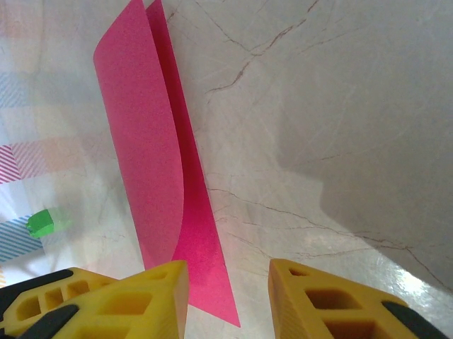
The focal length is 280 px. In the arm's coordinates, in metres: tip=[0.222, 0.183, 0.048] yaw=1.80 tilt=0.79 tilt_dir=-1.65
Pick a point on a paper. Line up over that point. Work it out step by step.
Paper: pixel (142, 142)
Going straight down, the gripper lands at: (290, 234)
Offset right in the image: about -0.111 m
Offset up in the image: about 0.031 m
Image right, in the arm's axes = (cos(yaw), sin(yaw)) = (cos(1.80), sin(1.80)) = (-0.227, 0.974)
Image up, in the arm's axes = (-sin(yaw), cos(yaw)) = (-0.974, -0.227)
Move = offset right * image right + offset up * image up = -0.111 * (-0.227, 0.974) + 0.031 * (-0.974, -0.227) = (-0.005, -0.115) m
New position = tip + move = (0.222, 0.183) + (-0.005, -0.115) = (0.217, 0.068) m
Distance to move = sqrt((-0.005)^2 + (-0.115)^2) = 0.115 m
Lined up to begin with (within 0.02 m)? 0.115 >= 0.02, so no
